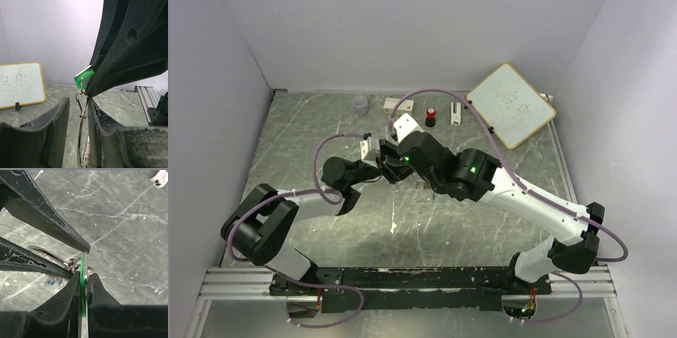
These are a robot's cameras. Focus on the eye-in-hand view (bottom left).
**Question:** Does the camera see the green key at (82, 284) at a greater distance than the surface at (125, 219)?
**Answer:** no

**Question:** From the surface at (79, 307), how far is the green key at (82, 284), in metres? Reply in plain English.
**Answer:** The green key at (82, 284) lies at a distance from the surface at (79, 307) of about 0.034 m.

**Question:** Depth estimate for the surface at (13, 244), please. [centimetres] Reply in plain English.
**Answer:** The estimated depth of the surface at (13, 244) from the camera is 12.4 cm.

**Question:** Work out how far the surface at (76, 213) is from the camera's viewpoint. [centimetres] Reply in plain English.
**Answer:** The estimated depth of the surface at (76, 213) from the camera is 44.9 cm.

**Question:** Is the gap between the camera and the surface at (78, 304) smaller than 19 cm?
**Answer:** yes

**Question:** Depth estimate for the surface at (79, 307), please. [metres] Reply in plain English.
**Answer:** Measured from the camera, the surface at (79, 307) is 0.086 m away.

